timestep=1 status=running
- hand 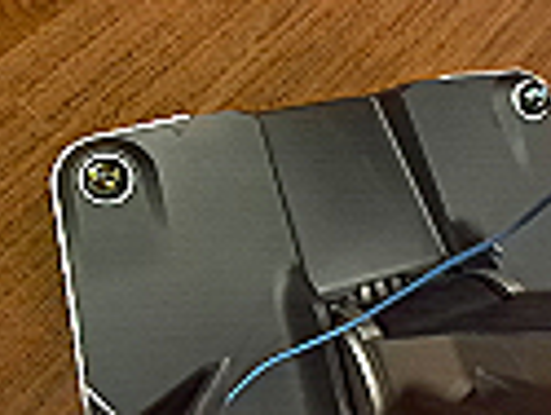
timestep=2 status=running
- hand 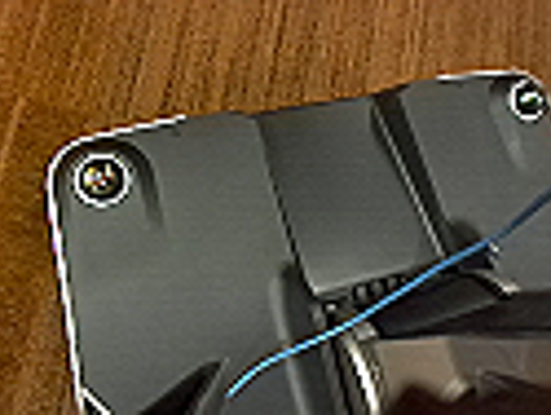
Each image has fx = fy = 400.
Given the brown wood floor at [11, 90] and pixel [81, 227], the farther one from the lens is the brown wood floor at [11, 90].
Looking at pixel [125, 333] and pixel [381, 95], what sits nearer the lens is pixel [125, 333].
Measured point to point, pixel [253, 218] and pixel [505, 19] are 0.852 meters apart.
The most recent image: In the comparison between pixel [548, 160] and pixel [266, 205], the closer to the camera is pixel [266, 205].
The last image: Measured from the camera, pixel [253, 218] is 0.427 meters away.
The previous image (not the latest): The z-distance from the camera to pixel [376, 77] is 0.813 meters.
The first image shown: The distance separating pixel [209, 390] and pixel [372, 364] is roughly 0.242 meters.
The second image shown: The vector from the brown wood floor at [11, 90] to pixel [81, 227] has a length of 0.417 meters.
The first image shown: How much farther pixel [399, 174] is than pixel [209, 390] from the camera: 0.398 meters.
